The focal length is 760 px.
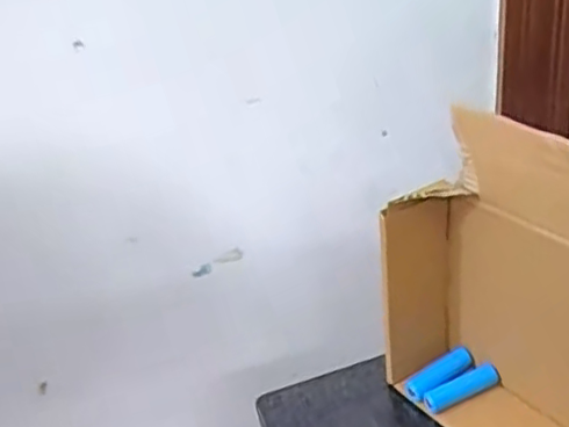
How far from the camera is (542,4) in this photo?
0.68 metres

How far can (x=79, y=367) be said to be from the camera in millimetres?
757

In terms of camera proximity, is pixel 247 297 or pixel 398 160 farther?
pixel 398 160

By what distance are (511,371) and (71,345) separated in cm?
44.2

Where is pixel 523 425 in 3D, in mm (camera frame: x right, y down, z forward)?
(150, 133, 465)

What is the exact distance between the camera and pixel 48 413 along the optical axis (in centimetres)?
75.8

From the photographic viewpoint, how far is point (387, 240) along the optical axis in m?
0.45

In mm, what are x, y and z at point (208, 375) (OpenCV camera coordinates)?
(-79, 168, 788)

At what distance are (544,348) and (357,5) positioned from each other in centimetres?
32.9

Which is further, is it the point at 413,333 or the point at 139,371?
the point at 139,371

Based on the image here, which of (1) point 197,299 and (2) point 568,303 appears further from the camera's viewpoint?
(1) point 197,299

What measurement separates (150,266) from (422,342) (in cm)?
31.2

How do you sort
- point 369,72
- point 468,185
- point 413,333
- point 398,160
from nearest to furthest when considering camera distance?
point 468,185 → point 413,333 → point 369,72 → point 398,160

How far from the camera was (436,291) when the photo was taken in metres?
0.48

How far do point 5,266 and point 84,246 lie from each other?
68mm

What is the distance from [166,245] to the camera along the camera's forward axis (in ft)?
2.35

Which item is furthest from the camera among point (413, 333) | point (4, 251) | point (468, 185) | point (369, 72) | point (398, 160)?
point (398, 160)

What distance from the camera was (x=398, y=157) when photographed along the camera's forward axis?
0.88 meters

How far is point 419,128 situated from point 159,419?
430 millimetres

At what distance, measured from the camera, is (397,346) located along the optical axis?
0.50 m

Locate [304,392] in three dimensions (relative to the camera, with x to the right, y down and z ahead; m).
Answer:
(0.013, 0.118, 0.496)

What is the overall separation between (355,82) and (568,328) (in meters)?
0.36

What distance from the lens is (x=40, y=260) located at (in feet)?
2.25
